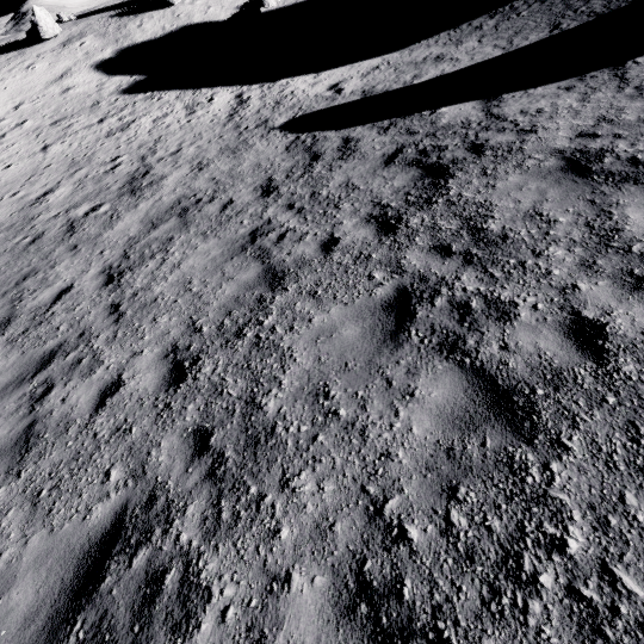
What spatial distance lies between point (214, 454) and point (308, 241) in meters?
4.28

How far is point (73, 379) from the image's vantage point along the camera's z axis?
18.8 feet

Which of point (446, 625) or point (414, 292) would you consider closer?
point (446, 625)

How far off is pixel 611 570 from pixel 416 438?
1.53 metres

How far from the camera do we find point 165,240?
8.85 metres

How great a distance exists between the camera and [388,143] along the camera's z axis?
9.92 meters

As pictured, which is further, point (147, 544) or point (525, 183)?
point (525, 183)

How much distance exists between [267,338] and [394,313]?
171 cm

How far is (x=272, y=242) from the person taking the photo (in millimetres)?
7394

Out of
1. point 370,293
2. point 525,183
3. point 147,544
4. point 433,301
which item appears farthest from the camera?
point 525,183

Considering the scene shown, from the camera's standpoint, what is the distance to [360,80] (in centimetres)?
1593

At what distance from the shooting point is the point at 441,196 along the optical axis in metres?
6.91

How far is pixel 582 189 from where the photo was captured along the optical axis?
572 centimetres

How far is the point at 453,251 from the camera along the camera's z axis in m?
5.49

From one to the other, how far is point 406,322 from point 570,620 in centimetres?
302

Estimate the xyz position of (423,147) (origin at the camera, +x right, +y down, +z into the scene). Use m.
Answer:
(2.39, -4.07, 9.07)

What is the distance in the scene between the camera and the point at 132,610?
9.93 feet

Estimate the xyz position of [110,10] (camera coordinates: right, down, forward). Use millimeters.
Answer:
(-17360, -25528, 32387)

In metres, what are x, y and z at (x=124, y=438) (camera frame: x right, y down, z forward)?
(-2.36, 1.40, 4.53)

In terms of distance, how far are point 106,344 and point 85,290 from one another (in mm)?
2446

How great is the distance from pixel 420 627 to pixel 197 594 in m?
1.73

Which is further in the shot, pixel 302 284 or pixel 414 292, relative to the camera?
pixel 302 284

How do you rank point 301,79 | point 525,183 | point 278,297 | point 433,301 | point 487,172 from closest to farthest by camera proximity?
point 433,301
point 278,297
point 525,183
point 487,172
point 301,79
